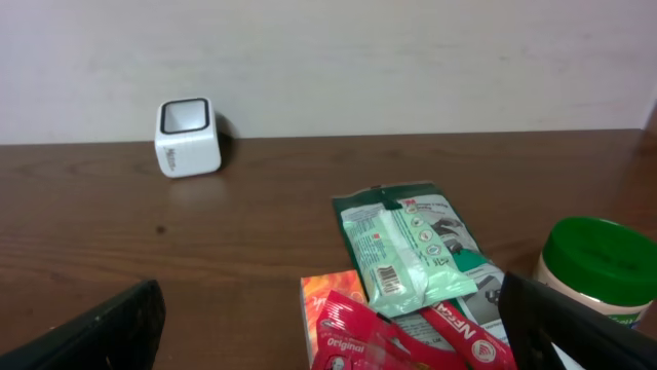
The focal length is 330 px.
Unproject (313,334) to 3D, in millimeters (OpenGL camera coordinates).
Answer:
(-9, -109, -241)

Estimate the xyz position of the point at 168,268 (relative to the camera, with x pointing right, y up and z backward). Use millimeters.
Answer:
(-161, -88, -341)

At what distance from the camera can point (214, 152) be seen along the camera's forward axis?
1.634 feet

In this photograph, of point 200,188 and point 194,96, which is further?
point 194,96

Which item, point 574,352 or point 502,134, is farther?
point 502,134

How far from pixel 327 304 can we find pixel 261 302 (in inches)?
3.13

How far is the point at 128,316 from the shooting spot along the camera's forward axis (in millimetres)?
77

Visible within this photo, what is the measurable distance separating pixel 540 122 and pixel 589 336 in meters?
0.646

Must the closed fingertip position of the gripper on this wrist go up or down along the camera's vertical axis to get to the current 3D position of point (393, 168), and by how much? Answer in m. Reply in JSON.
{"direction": "up", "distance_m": 0.058}

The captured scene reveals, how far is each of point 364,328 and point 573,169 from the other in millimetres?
432

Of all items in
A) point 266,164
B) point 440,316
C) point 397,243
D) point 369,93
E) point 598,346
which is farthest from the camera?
point 369,93

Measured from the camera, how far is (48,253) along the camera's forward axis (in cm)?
36.8

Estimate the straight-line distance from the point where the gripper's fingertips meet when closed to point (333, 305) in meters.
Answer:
0.163

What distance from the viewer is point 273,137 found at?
623mm

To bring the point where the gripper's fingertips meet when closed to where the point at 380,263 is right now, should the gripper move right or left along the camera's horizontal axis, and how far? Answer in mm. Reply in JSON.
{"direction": "right", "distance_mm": 46}

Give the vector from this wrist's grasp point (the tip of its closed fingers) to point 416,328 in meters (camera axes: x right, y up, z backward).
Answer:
(0.070, -0.077, -0.162)

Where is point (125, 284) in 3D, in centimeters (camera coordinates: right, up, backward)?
(-19.6, -9.9, -32.4)

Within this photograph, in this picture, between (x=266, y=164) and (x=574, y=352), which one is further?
(x=266, y=164)

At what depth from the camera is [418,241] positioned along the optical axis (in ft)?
0.967

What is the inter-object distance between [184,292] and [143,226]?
0.136 metres

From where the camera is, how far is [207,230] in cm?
39.2

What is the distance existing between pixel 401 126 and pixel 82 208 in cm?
51.4

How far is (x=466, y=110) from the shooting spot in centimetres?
59.0

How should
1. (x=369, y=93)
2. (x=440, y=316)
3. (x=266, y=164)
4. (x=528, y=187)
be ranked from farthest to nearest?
(x=369, y=93) > (x=266, y=164) > (x=528, y=187) > (x=440, y=316)

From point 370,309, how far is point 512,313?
169mm

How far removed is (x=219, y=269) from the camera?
1.105ft

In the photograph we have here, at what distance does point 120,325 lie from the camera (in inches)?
2.91
